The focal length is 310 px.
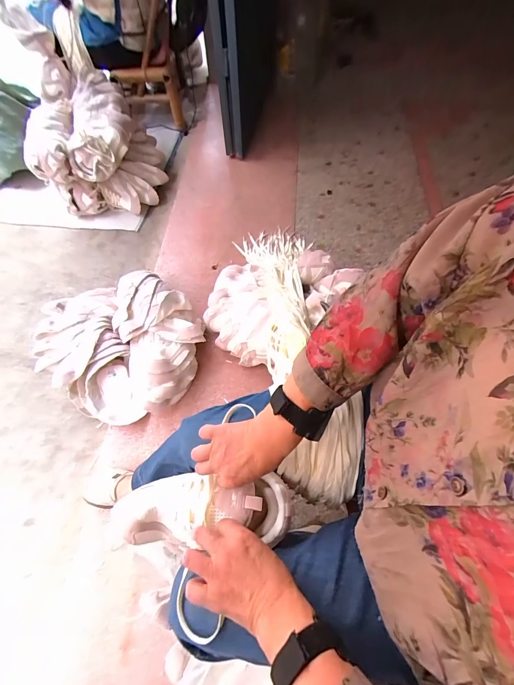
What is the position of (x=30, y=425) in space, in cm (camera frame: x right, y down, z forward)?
(-67.8, 25.0, 91.9)

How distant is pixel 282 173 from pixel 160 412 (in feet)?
3.710

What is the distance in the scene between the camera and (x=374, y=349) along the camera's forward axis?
28.0cm

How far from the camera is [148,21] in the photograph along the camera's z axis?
1.155 meters

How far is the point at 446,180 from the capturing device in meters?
1.396

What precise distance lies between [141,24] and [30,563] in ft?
5.879

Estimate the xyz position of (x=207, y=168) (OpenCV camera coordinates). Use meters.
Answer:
(-0.219, -0.774, 1.362)

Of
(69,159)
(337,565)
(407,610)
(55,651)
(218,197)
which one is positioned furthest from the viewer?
(218,197)

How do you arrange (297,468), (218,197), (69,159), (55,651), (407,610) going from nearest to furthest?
(407,610)
(297,468)
(55,651)
(69,159)
(218,197)

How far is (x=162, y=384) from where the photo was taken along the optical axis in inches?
32.87

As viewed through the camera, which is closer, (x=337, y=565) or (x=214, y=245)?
(x=337, y=565)

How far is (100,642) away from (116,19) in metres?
1.944

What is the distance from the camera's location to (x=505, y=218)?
0.649 ft

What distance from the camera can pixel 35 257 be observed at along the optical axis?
123.3cm

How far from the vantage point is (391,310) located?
0.849 feet

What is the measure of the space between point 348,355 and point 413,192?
137.6 centimetres

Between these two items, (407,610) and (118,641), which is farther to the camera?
(118,641)

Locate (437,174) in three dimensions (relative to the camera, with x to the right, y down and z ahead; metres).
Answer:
(0.849, -0.795, 1.444)

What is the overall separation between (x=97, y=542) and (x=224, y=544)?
1.996 ft

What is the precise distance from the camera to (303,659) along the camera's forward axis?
239 millimetres

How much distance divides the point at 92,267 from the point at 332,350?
1130 mm

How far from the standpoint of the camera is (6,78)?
1.269 m
